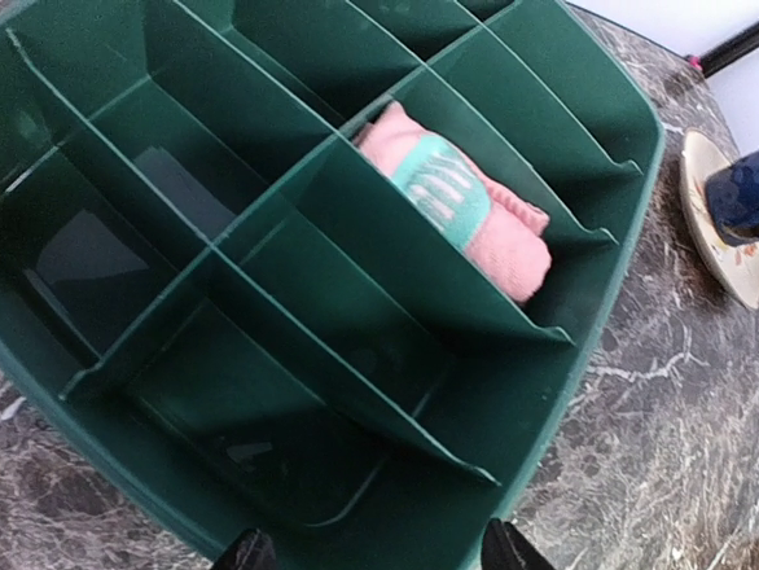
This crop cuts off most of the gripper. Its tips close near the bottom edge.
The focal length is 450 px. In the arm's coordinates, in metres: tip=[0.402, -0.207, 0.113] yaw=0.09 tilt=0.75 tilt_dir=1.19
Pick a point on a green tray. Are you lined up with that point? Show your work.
Green tray: at (273, 421)
Where the gripper would land if lowered straight down: (288, 486)
Error right in the picture ≈ -0.007 m
Error up in the picture ≈ 0.028 m
Picture right, in the arm's axes = (cos(yaw), sin(yaw)) = (cos(0.09), sin(0.09)) = (0.996, 0.090)
Picture up, in the arm's axes = (-sin(yaw), cos(yaw)) = (-0.090, 0.996)
Move = error right × picture right + error up × picture up = -0.007 × (0.996, 0.090) + 0.028 × (-0.090, 0.996) = (-0.009, 0.027) m
New position = tip + move = (0.402, -0.207) + (-0.009, 0.027) = (0.393, -0.180) m
Distance to move = √((-0.009)² + 0.027²) = 0.028 m
Lined up (within 0.02 m)? 0.028 ≥ 0.02, so no
